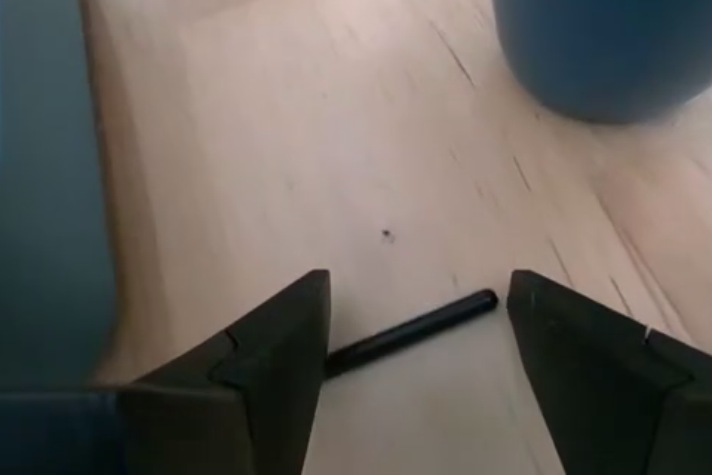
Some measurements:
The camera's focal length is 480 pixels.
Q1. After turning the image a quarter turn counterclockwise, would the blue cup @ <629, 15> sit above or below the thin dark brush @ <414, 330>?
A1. Above.

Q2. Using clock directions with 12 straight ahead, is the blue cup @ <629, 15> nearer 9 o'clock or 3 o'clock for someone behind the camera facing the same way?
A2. 3 o'clock.

